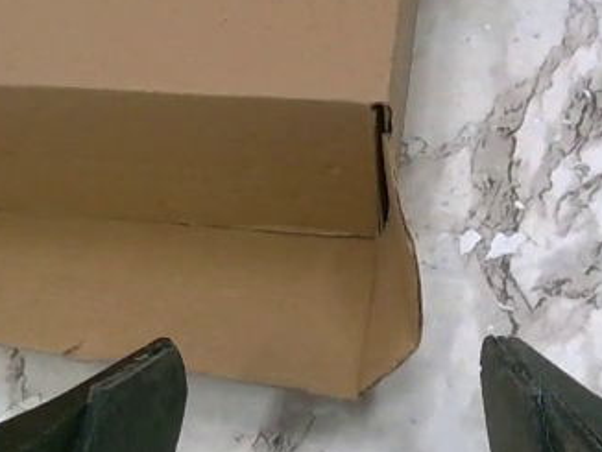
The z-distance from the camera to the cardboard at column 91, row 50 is 17.9 centimeters.
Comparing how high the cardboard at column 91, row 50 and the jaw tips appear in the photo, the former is higher.
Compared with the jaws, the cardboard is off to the left.
